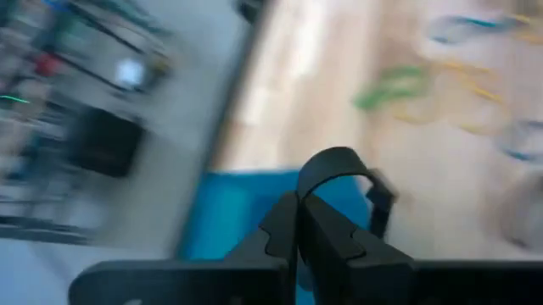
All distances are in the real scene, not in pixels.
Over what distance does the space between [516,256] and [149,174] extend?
2.379 m

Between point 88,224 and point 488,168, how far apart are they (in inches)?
124.27

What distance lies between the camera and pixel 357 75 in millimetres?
332

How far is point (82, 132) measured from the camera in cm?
211.9

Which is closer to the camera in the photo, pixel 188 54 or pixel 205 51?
pixel 205 51

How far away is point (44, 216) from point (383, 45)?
3043 mm

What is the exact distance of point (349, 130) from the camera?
311 mm

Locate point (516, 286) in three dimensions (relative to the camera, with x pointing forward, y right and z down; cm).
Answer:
(3.5, 3.1, 1.7)

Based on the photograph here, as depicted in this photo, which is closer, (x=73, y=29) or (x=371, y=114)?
(x=371, y=114)

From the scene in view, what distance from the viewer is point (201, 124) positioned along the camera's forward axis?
2.058 metres

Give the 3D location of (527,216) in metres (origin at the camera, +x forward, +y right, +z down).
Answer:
(0.196, 0.183, 0.044)

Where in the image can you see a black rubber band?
[344,169]

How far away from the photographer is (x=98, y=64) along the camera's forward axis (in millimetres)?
2581

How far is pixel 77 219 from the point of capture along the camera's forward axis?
2.798 m

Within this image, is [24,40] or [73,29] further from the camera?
[73,29]

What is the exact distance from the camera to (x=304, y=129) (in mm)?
353

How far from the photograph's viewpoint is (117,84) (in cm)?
270.0

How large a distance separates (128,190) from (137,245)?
1.912 feet
